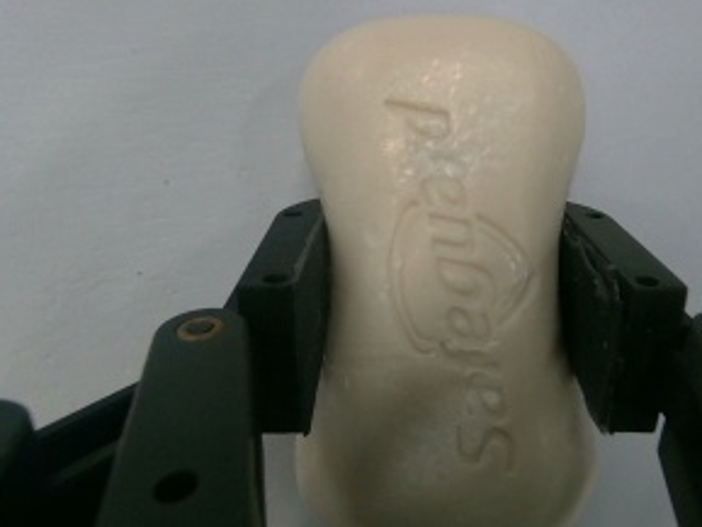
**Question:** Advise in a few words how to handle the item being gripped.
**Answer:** Hold its narrow waist gently; it may slip.

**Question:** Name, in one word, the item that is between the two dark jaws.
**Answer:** Soap

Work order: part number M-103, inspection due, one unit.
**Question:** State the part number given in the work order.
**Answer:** The part number is M-103.

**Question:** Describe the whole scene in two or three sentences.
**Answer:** A cream bar of soap with a narrow waist and raised or pressed lettering sits between two dark gripper jaws. Behind it is a plain, pale surface with a few tiny dark specks. No other objects are in view.

**Question:** Find the depth of the spot at pixel (x=647, y=197).
**Answer:** 111mm

**Question:** need distance the cream soap bar at (x=448, y=256) to the spot at pixel (x=598, y=54)
**Answer:** 75mm

**Question:** How far from the camera would you say the cream soap bar at (x=448, y=256) is?
**Answer:** 73mm

